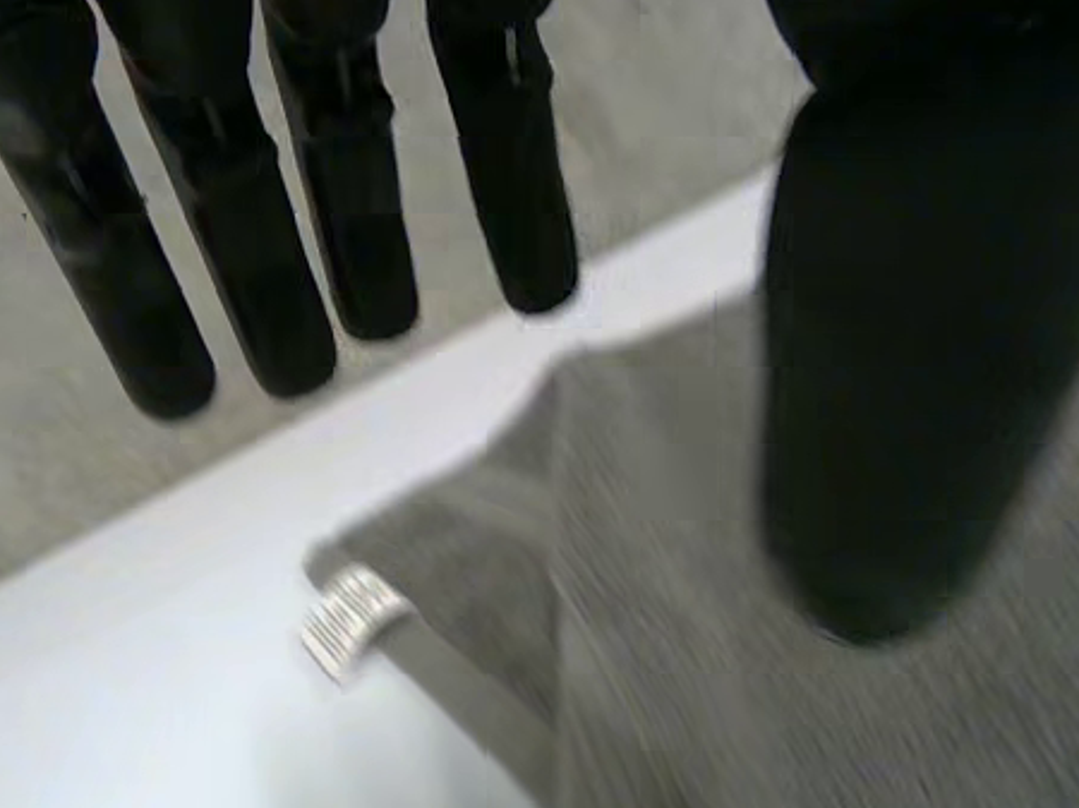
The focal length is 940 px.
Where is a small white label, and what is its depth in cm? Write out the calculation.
Location: (356, 607)
Opposite edges: (313, 655), (385, 581)
Size in pixels = sqrt((385 - 313)**2 + (655 - 581)**2) = 103 px
True size ~ 4.1 cm
Depth = focal length * true size / size in pixels = 940 * 4.1 / 103 = 37.4 cm
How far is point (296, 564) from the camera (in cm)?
45.9
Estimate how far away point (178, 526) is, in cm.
57.2
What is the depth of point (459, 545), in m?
0.379
